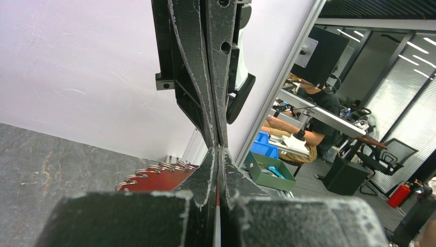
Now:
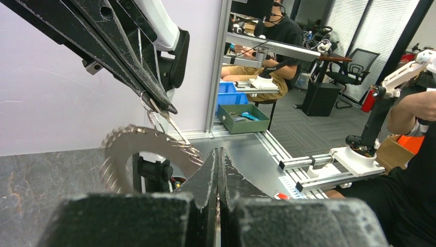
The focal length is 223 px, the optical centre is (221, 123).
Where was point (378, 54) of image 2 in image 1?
[416, 151]
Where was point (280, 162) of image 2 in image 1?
hidden
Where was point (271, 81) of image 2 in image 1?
[304, 144]
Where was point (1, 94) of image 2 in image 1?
[73, 83]
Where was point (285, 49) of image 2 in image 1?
[330, 118]
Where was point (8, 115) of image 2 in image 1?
[70, 101]
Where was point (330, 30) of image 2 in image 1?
[369, 113]
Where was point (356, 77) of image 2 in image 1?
[387, 166]
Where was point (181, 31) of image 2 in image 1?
[250, 76]
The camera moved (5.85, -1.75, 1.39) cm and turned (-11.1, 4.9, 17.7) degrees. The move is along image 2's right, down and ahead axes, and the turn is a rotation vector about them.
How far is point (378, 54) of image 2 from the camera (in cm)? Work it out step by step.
Match in image 1: (416, 151)
Lens distortion: small
Without the rotation = (416, 151) rotated by (11.1, -4.9, -17.7) degrees = (381, 53)
Disparity in x = 381 - 378 = 3 px, too small to triangulate
Depth ≈ 358.3 cm
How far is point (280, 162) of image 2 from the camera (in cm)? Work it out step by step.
Match in image 1: hidden, so can't triangulate
Depth ≈ 85.7 cm
